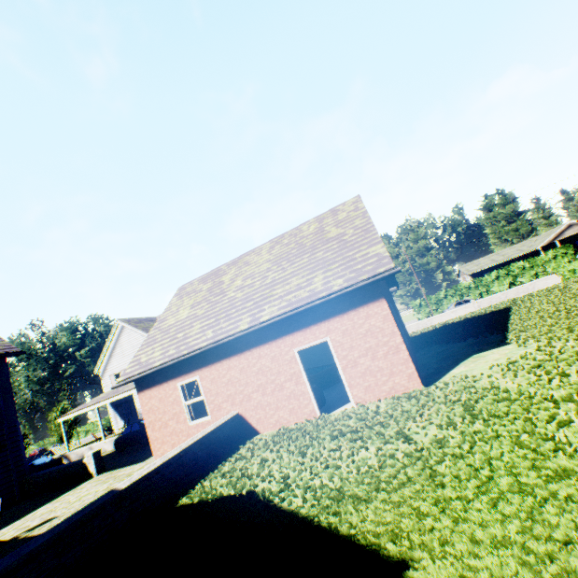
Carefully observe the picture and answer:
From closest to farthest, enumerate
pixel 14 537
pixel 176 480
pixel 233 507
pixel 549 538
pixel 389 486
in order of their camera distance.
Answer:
pixel 549 538, pixel 389 486, pixel 233 507, pixel 176 480, pixel 14 537

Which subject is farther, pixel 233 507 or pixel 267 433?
pixel 267 433

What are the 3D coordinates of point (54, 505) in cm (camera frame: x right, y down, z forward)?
(-801, 740, 1010)

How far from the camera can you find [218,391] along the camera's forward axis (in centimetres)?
1059

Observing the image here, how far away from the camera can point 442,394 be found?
695 centimetres

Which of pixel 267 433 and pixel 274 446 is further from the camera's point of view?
pixel 267 433

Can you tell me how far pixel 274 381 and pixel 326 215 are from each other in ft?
27.4

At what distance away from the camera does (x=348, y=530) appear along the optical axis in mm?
3544

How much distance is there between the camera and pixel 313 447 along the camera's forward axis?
6666 mm

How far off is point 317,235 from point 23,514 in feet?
49.1

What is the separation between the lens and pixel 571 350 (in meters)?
6.70

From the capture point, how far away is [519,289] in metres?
30.4

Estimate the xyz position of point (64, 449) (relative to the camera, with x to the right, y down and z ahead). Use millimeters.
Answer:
(-40300, 28884, 53198)

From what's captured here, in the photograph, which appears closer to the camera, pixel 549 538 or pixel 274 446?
pixel 549 538

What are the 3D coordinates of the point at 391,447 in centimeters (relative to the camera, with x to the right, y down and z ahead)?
(182, 283, 531)

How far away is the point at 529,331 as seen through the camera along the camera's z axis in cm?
964

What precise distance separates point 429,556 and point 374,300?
653 centimetres

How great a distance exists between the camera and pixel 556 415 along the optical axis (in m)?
4.37

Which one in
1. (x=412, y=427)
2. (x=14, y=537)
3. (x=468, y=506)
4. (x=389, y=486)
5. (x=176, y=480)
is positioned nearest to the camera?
(x=468, y=506)

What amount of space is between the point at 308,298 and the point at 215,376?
4502mm

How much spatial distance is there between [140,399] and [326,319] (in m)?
8.28

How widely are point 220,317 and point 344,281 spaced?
5181mm

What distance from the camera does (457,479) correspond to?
152 inches
